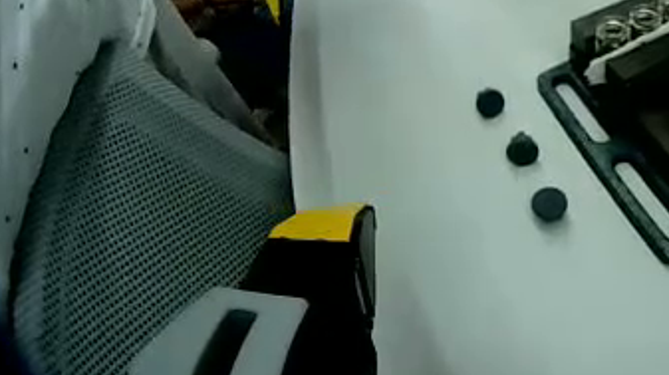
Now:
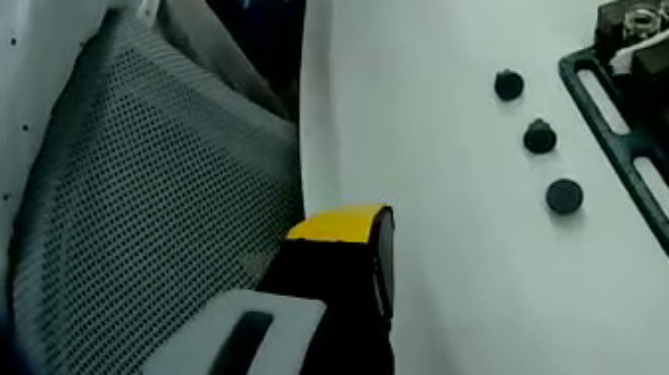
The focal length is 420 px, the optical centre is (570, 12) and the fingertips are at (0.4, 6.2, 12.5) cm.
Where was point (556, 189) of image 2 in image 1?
[541, 197]
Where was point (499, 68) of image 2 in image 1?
[480, 87]
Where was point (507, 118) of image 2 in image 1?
[490, 133]
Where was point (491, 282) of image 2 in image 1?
[482, 292]
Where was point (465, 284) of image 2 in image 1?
[457, 296]
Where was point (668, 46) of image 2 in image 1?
[639, 53]
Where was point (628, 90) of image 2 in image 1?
[604, 98]
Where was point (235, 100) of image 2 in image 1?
[226, 129]
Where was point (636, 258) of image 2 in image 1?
[623, 259]
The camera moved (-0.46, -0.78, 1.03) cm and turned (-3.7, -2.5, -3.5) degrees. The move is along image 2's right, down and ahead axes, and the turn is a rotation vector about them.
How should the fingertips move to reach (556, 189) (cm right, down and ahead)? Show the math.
Same point in image 1: (541, 197)
Lens distortion: significant, but it mostly cancels in the depth
With the camera's turn undone = (541, 197) rotated by (3.7, 2.5, 3.5) degrees = (550, 164)
Parallax in y = 164 - 189 = -25 px
Pixels from centre = 164 - 12 = 152 px
Depth = (focal length × move down - pixels from centre × move ahead) / parallax = (420 × (-0.78) - 152 × 1.03) / (-25) = (-327.6 - 156.56) / (-25) = -484.16 / (-25) = 19.4 cm
Right of the camera ≈ -0.7 cm
Down from the camera ≈ 8.7 cm
Offset = (right, down, depth) - fingertips = (-0.7, 8.7, 19.4) - (0.4, 6.2, 12.5) = (-1.1, 2.5, 6.9) cm
Between the fingers? no
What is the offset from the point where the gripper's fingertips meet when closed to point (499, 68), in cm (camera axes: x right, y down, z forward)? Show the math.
Same point in image 1: (480, 87)
Lens distortion: small
With the camera's turn undone = (480, 87) rotated by (3.7, 2.5, 3.5) degrees = (496, 54)
Parallax in y = 54 - 68 = -14 px
Pixels from centre = 54 - 12 = 42 px
Depth = (focal length × move down - pixels from centre × move ahead) / parallax = (420 × (-0.78) - 42 × 1.03) / (-14) = (-327.6 - 43.26) / (-14) = -370.86 / (-14) = 26.5 cm
Right of the camera = (x - centre x) × depth / focal length = (499 - 570) × 26.5 / 420 = -4.5 cm
Down from the camera = (y - centre y) × depth / focal length = (68 - 12) × 26.5 / 420 = 3.5 cm
Offset = (right, down, depth) - fingertips = (-4.5, 3.5, 26.5) - (0.4, 6.2, 12.5) = (-4.9, -2.7, 14.0) cm
Between the fingers? no
